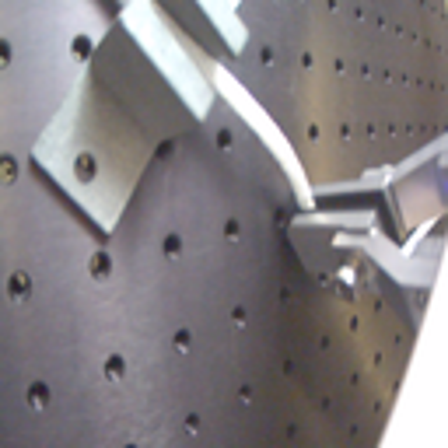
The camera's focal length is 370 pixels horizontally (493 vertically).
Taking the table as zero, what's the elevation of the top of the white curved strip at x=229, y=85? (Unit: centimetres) 1.7
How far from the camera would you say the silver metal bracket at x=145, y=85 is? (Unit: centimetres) 9.2
